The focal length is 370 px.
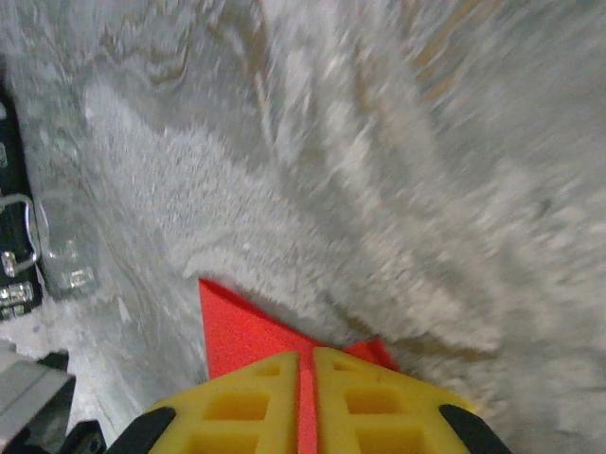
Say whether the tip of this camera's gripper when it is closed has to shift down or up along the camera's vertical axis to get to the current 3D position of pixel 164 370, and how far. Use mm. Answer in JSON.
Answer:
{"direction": "down", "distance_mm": 41}

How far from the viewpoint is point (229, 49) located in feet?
0.322

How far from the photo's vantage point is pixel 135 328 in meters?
0.220

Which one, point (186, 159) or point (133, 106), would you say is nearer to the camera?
point (186, 159)

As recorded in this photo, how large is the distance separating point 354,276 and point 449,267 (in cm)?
2.3

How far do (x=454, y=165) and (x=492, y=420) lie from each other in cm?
4.6

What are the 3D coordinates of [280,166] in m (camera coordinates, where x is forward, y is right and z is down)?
(0.093, -0.006, -0.015)

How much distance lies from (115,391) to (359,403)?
30.3 cm

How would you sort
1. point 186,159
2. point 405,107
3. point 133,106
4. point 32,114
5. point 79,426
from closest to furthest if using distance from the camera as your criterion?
point 405,107, point 186,159, point 133,106, point 79,426, point 32,114

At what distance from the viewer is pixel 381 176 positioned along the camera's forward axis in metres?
0.072

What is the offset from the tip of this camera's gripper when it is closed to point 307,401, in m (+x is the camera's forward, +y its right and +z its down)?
(0.006, 0.000, 0.011)

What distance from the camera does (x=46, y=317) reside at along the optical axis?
586mm

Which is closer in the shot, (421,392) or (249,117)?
(421,392)

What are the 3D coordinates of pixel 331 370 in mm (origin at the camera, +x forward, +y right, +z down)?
(78, 6, 30)

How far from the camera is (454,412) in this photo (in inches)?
2.40

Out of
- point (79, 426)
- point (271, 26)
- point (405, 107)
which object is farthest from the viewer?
point (79, 426)

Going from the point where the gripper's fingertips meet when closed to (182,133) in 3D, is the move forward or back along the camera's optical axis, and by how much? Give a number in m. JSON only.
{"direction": "forward", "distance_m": 0.034}

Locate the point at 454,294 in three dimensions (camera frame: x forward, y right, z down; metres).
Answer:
(0.066, 0.027, 0.012)

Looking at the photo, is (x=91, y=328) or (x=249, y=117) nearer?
(x=249, y=117)

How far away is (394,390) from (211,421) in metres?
0.034

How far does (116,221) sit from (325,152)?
0.538 feet

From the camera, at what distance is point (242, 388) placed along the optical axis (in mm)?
71

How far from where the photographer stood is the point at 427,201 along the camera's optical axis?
0.066m

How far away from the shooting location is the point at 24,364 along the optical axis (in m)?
0.145

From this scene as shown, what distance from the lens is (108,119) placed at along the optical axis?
0.181m

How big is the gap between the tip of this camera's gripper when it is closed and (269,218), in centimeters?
4.0

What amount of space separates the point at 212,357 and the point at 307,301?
2.33 inches
